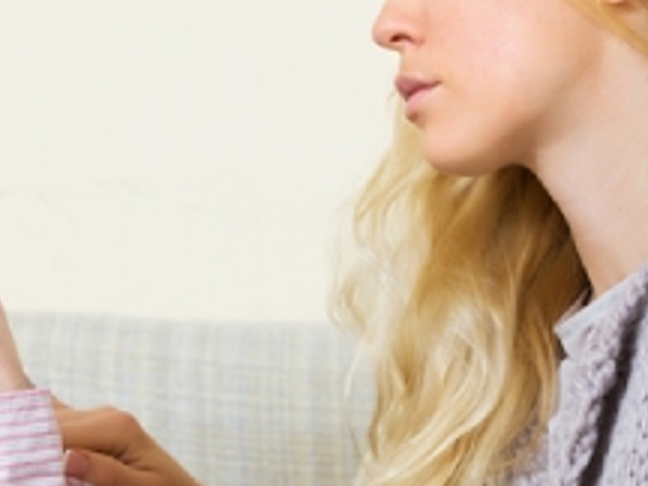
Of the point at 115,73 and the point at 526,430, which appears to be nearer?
the point at 526,430

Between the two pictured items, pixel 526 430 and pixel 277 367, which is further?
pixel 277 367

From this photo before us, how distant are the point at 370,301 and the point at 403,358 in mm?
87

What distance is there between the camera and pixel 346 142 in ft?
8.13

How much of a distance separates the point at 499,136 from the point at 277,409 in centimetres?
62

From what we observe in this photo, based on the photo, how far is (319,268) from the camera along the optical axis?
2.49 meters

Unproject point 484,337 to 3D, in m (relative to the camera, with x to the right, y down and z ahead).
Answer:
(0.12, 0.07, 1.81)

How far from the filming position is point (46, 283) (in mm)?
2489

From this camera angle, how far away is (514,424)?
1774 millimetres

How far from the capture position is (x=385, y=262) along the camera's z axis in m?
1.94

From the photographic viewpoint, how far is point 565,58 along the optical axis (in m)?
1.61

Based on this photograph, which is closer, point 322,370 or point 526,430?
point 526,430

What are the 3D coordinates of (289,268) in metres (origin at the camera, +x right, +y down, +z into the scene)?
(-0.04, 0.03, 2.50)

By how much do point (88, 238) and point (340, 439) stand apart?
17.1 inches

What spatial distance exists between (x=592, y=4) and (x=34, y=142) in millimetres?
987

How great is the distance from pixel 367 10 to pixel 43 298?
0.45m

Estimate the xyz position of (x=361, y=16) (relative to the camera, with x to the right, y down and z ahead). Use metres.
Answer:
(0.04, -0.23, 2.46)

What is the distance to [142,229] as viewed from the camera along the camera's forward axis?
2.49m

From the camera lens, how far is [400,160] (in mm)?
1900

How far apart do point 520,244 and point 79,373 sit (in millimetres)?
526

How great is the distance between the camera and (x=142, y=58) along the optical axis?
246cm
